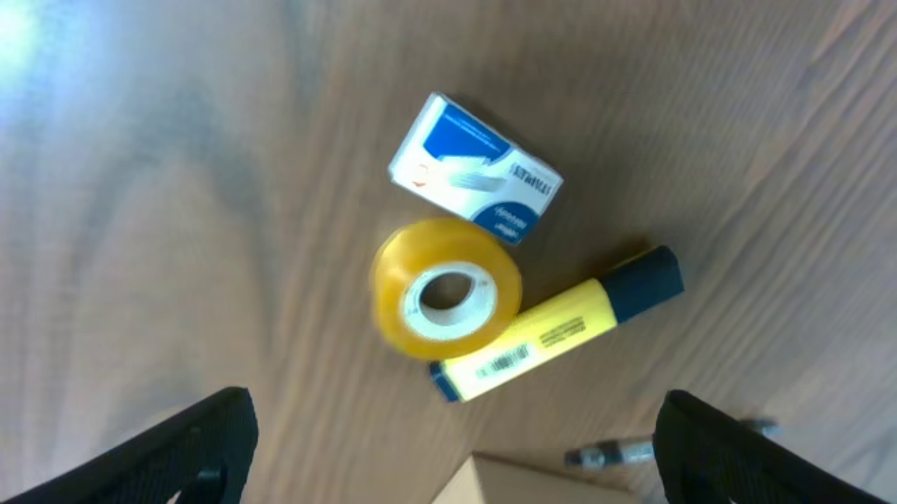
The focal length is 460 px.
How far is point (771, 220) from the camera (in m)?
0.208
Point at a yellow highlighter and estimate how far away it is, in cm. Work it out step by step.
Location: (586, 310)
Edge pixels: (436, 386), (678, 265)
Size in pixels = √((678 - 436)² + (386 - 265)²) = 271 px
Real size ≈ 11.4 cm
Distance from the camera = focal length × real size / size in pixels = 460 × 11.4 / 271 = 19.4 cm
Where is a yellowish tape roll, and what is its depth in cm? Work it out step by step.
Location: (440, 247)
Edge pixels: (373, 289), (520, 289)
Size in pixels = 520 - 373 = 147 px
Real size ≈ 5.5 cm
Distance from the camera = focal length × real size / size in pixels = 460 × 5.5 / 147 = 17.2 cm
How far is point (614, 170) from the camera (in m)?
0.179
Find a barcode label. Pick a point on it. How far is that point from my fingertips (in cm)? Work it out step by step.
Where the fingertips would meet: at (447, 413), depth ≈ 9.5 cm
Barcode label: at (519, 354), depth ≈ 19.3 cm
Ahead = object depth - fingertip depth = 19.3 - 9.5 = 9.8 cm
Right of the fingertips ≈ 2.9 cm
Down from the fingertips ≈ 1.0 cm
Total distance = √(ahead² + right² + down²) = √(9.8² + 2.9² + 1.0²) = 10.3 cm
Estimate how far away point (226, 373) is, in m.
0.186
